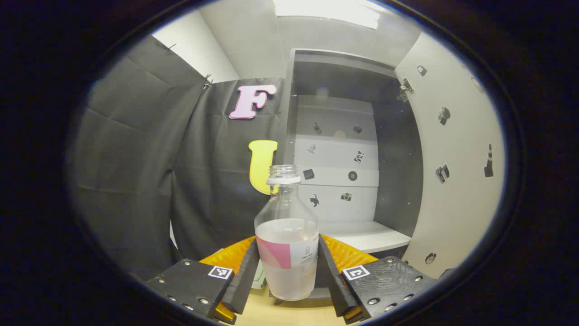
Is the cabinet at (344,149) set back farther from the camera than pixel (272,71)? No
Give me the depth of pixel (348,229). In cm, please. 44.4 centimeters
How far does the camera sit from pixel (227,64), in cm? 171.8 centimeters
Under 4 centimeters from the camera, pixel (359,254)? No
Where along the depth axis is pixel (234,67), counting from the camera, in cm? 199.1 centimeters
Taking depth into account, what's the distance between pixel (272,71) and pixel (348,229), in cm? 281.1 centimeters
